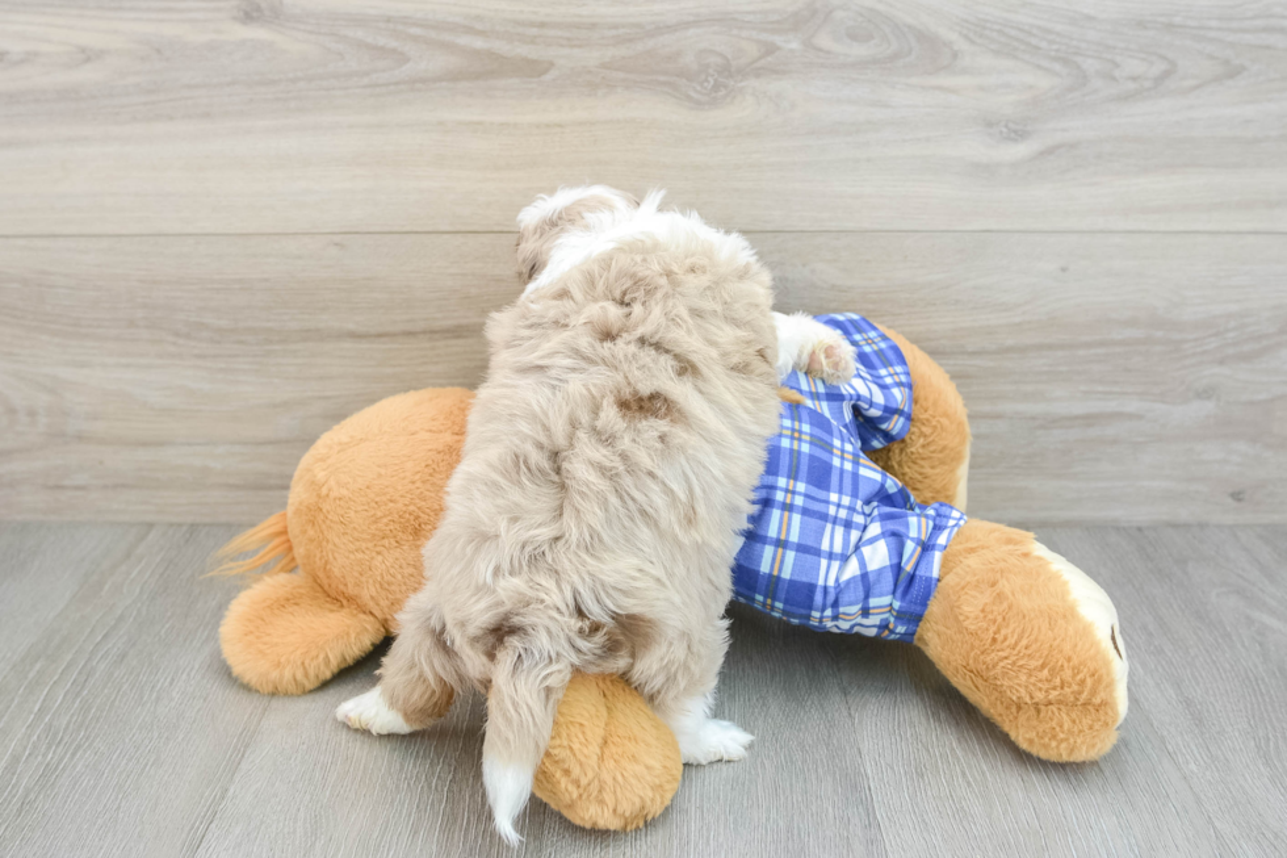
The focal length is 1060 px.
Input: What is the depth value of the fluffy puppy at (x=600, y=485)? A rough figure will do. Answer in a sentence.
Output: I'd estimate 17 inches.
